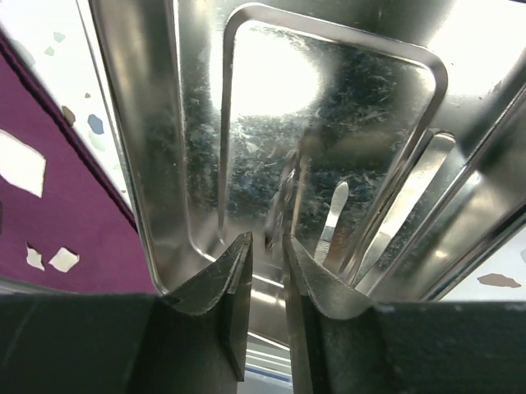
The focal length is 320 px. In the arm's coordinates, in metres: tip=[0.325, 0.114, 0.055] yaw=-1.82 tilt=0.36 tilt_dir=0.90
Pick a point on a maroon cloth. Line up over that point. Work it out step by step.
Maroon cloth: pixel (80, 215)
Spot straight below the gripper: (293, 182)
Offset right in the image ≈ -0.196 m
Offset up in the image ≈ -0.091 m
Image right, in the arm's axes = (cos(yaw), sin(yaw)) = (cos(-1.82), sin(-1.82)) = (-0.247, -0.969)
Image up, in the arm's axes = (-sin(yaw), cos(yaw)) = (0.969, -0.247)
Move = offset right × image right + offset up × image up = -0.196 × (-0.247, -0.969) + (-0.091) × (0.969, -0.247) = (-0.040, 0.212) m
Target = tip + move = (0.325, 0.114) + (-0.040, 0.212) = (0.285, 0.326) m
Length of the move = √((-0.040)² + 0.212²) = 0.216 m
Lined up already (within 0.02 m)? 0.216 ≥ 0.02, so no
